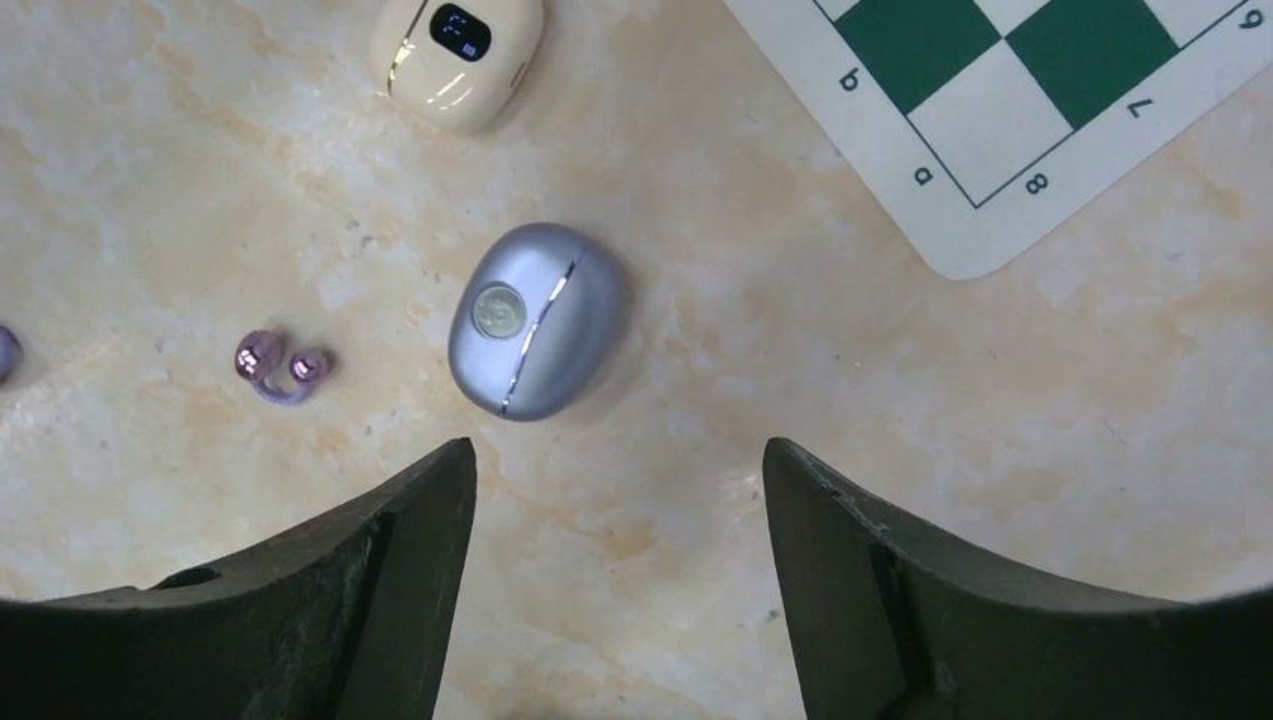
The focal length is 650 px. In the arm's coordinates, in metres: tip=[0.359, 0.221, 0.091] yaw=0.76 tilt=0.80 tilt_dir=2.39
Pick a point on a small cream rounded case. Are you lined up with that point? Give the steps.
Small cream rounded case: at (452, 48)
Going straight down, the gripper lands at: (637, 408)
Offset right in the picture ≈ -0.054 m
Offset up in the picture ≈ 0.110 m
Picture right, in the arm's axes = (cos(yaw), sin(yaw)) = (cos(0.76), sin(0.76)) = (0.725, 0.689)
Picture up, in the arm's axes = (-sin(yaw), cos(yaw)) = (-0.689, 0.725)
Move = offset right · picture right + offset up · picture up = -0.054 · (0.725, 0.689) + 0.110 · (-0.689, 0.725) = (-0.115, 0.043) m
Goal = tip + move = (0.359, 0.221) + (-0.115, 0.043) = (0.244, 0.264) m
Length of the move = √((-0.115)² + 0.043²) = 0.123 m
Lined up (within 0.02 m)? 0.123 ≥ 0.02, so no
